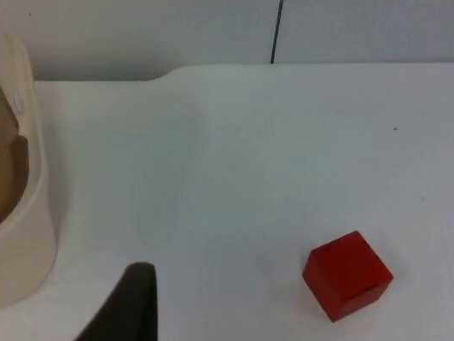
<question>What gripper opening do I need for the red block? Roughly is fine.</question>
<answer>Approximately 66 millimeters</answer>
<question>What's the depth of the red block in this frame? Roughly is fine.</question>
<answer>Approximately 438 millimeters</answer>
